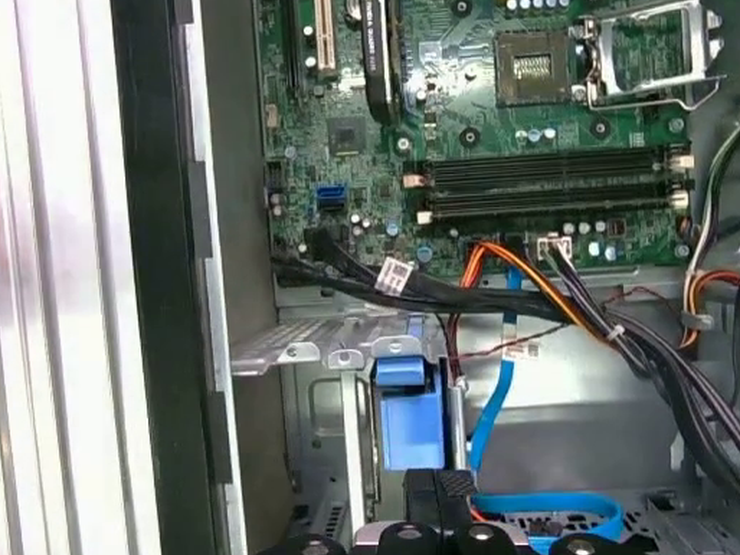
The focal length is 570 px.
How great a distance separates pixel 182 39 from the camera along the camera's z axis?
0.614 ft

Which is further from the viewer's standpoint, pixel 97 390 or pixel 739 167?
pixel 97 390

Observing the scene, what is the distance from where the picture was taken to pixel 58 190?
37.4 centimetres

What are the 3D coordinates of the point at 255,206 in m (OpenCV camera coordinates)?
(-0.061, -0.038, 0.307)

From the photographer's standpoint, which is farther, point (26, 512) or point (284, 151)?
point (26, 512)

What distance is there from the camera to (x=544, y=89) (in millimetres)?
323

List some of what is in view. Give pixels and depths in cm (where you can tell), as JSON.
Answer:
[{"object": "flat blue ribbon cable", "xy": [549, 502]}, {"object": "carrier", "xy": [402, 414], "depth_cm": 19.9}]

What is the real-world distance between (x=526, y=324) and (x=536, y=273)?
0.028 m

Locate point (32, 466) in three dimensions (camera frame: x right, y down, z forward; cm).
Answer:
(-22.3, 12.5, 38.6)

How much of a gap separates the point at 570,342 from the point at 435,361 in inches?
6.93

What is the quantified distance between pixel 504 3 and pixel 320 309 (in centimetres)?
20.9

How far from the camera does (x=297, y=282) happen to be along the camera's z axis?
0.338 metres

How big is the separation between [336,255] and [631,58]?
0.670 ft

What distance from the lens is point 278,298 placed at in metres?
0.347

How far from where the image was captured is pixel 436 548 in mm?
111

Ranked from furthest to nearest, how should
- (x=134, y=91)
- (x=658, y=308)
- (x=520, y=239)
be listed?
(x=658, y=308)
(x=520, y=239)
(x=134, y=91)

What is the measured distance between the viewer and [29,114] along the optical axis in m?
0.373

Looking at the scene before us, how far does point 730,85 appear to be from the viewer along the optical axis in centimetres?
29.2
